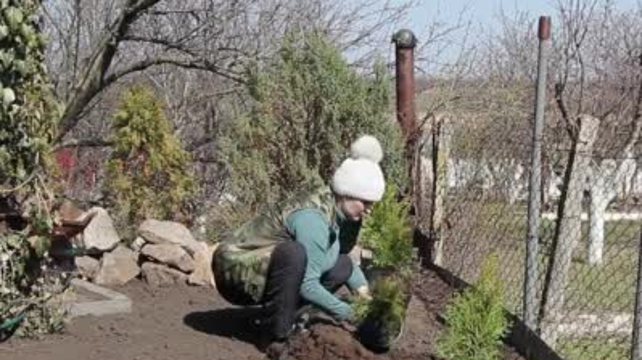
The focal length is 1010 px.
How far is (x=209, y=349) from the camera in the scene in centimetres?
545

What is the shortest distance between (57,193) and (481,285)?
2860 millimetres

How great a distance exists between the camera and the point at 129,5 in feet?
32.4

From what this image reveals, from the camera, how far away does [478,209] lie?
7247 mm

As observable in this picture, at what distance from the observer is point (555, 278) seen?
5.30 metres

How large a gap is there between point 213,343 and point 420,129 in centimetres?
289

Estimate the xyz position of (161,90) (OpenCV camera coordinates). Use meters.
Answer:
(-2.09, -1.17, 13.23)

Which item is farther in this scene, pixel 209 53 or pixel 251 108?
pixel 209 53

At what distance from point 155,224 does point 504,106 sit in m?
4.68

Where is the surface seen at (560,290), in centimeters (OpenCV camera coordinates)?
(126, 58, 535)

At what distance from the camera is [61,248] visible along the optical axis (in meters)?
6.03

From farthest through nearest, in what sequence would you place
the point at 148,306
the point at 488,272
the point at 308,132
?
the point at 308,132 > the point at 148,306 > the point at 488,272

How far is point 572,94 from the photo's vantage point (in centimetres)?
1574

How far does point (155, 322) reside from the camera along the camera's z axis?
605cm

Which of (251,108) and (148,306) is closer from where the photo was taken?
(148,306)

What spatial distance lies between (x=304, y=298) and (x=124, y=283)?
2.37m

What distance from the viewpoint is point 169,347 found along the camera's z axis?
17.9ft

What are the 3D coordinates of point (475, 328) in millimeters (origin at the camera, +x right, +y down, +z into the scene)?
(641, 617, 4210)

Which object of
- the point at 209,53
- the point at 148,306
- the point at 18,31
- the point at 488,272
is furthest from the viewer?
the point at 209,53

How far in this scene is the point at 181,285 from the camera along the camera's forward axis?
7.25 meters

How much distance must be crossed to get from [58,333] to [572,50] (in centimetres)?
1181

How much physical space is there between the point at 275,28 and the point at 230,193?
481cm
